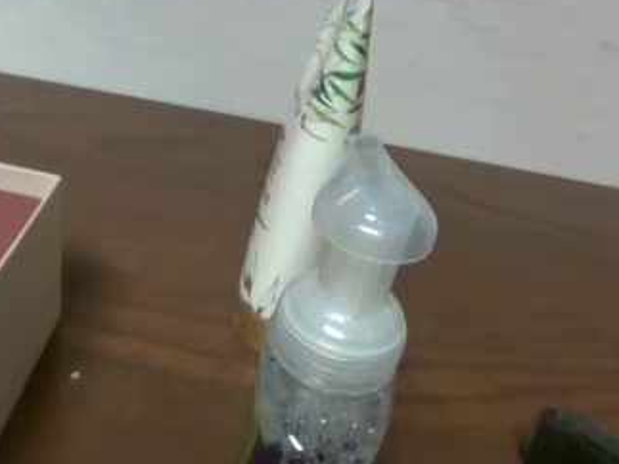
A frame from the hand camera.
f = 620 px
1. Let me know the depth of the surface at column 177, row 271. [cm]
About 38.7cm from the camera.
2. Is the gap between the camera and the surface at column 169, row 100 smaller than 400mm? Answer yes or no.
no
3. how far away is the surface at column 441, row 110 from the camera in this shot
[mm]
About 582mm from the camera.
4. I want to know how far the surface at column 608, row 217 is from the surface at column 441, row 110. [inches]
6.7in
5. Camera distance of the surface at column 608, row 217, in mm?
Roughly 580mm.
